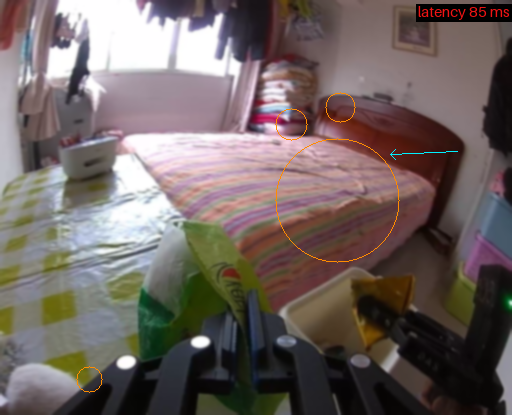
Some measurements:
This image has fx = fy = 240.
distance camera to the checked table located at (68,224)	16 in
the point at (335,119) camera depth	96 in
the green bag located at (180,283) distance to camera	5 in
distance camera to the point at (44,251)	12 in
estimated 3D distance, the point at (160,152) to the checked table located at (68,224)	26 in
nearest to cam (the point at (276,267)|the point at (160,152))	the point at (276,267)
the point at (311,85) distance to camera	104 in
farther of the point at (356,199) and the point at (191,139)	the point at (191,139)
